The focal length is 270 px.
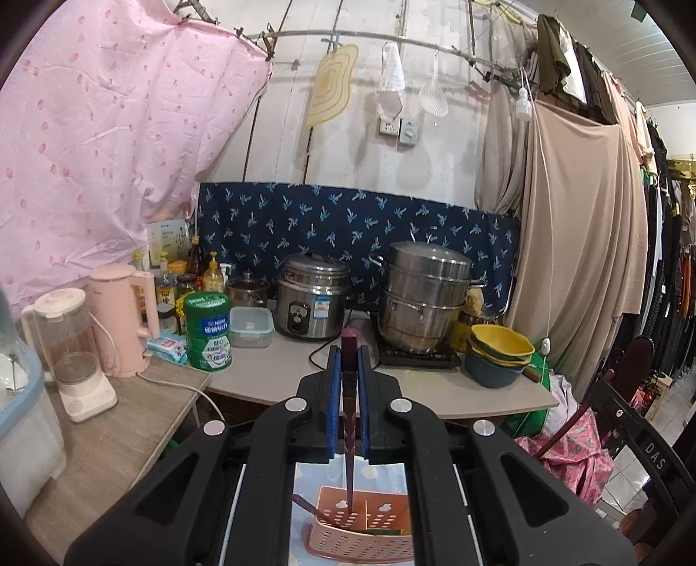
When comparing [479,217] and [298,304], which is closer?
[298,304]

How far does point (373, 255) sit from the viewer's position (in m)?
1.093

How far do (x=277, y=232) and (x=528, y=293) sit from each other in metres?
1.122

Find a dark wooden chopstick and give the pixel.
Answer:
(348, 392)

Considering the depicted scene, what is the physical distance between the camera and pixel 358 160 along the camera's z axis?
3.605ft

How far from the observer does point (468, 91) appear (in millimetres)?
1010

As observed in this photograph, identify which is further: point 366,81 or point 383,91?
point 366,81

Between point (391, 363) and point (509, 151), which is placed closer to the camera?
point (391, 363)

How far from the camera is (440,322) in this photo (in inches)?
30.41

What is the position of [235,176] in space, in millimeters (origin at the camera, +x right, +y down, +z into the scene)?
(-525, -488, 1093)

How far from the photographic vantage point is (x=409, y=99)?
102.7cm

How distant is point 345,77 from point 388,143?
390 mm

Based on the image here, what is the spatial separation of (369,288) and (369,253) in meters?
0.154

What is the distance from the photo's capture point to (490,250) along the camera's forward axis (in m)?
1.032

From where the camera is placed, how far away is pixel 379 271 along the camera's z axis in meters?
1.124

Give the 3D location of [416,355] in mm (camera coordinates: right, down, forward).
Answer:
(212, 229, 802)

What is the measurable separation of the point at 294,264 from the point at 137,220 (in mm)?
594

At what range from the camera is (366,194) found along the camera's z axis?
40.34 inches

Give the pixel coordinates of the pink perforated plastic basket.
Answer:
(361,536)
